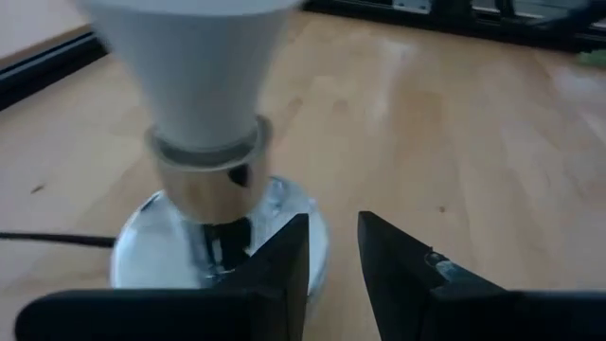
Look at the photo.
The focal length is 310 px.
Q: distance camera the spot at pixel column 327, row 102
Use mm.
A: 268
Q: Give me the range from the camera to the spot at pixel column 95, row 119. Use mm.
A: 225
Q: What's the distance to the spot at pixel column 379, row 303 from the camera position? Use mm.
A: 84
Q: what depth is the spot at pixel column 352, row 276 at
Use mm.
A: 152
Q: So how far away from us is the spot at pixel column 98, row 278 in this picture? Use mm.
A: 140
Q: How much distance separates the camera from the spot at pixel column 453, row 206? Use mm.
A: 192
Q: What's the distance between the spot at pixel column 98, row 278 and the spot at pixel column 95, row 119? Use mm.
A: 136
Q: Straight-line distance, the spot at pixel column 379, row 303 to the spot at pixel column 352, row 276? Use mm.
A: 70
